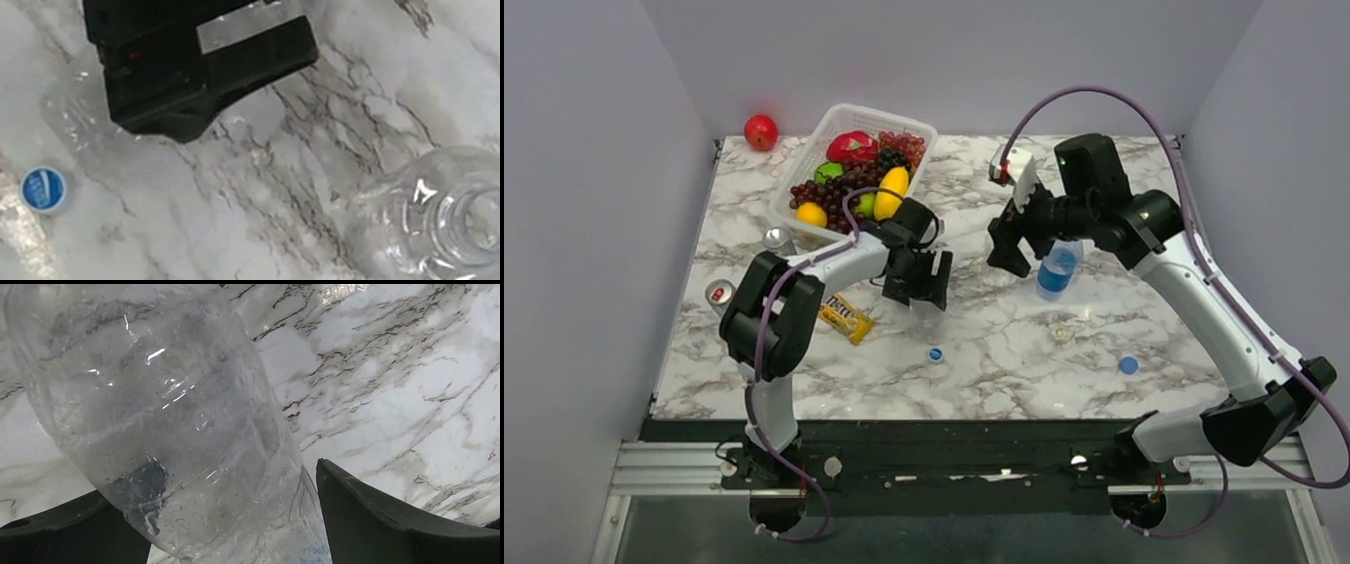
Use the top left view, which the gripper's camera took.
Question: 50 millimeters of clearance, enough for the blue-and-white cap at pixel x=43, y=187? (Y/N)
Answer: Y.

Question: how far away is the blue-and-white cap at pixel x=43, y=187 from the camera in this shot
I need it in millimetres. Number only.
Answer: 405

